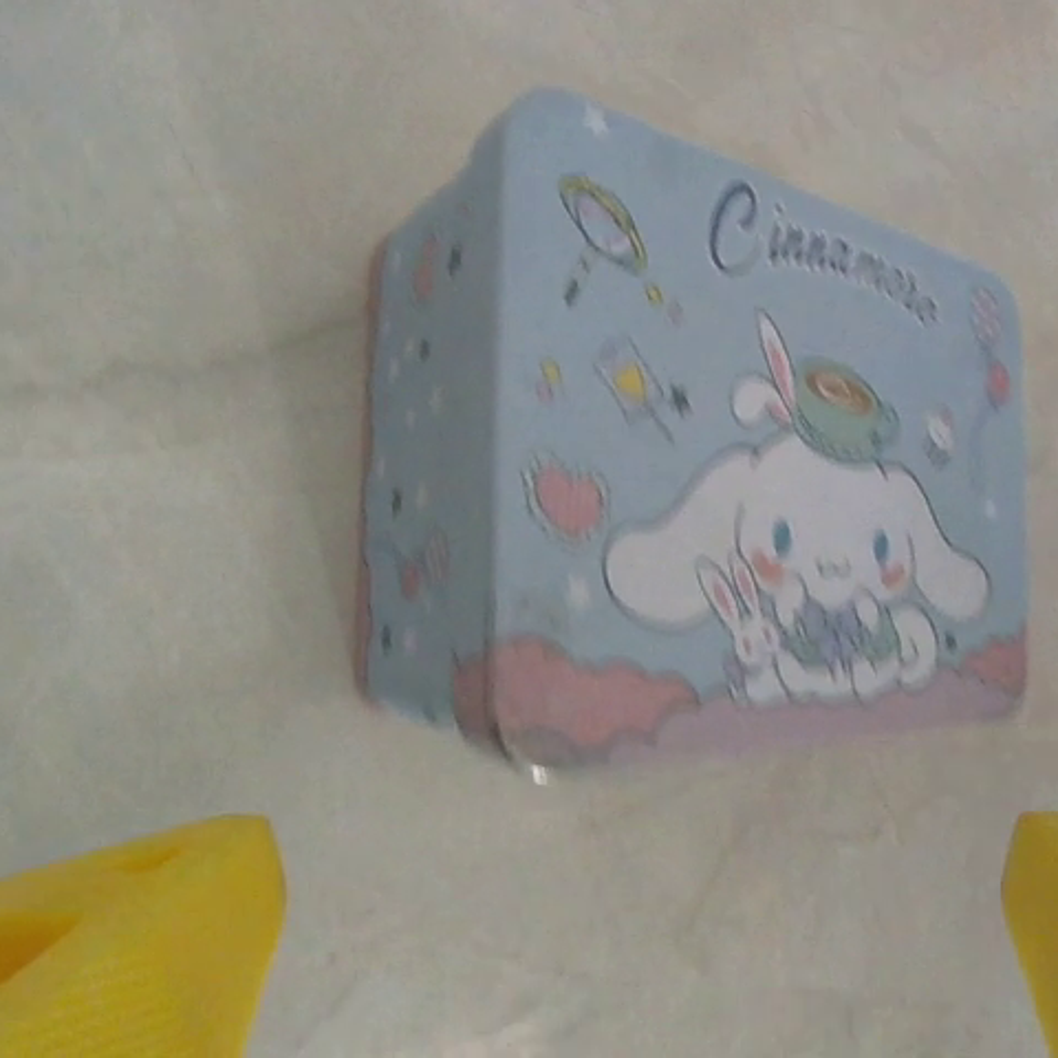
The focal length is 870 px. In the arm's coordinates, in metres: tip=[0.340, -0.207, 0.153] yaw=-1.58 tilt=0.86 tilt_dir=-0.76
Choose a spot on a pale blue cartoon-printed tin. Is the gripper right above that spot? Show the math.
Pale blue cartoon-printed tin: at (695, 490)
Spot straight below the gripper: (275, 749)
Offset right in the picture ≈ 0.058 m
Offset up in the picture ≈ 0.056 m
Picture right, in the arm's axes = (cos(yaw), sin(yaw)) = (cos(-1.58), sin(-1.58)) = (-0.009, -1.000)
Picture up, in the arm's axes = (-sin(yaw), cos(yaw)) = (1.000, -0.009)
Move = offset right × picture right + offset up × picture up = 0.058 × (-0.009, -1.000) + 0.056 × (1.000, -0.009) = (0.055, -0.059) m
New position = tip + move = (0.340, -0.207) + (0.055, -0.059) = (0.395, -0.266) m
Distance to move = √(0.055² + (-0.059)²) = 0.081 m
Lined up (within 0.02 m)? 0.081 ≥ 0.02, so no
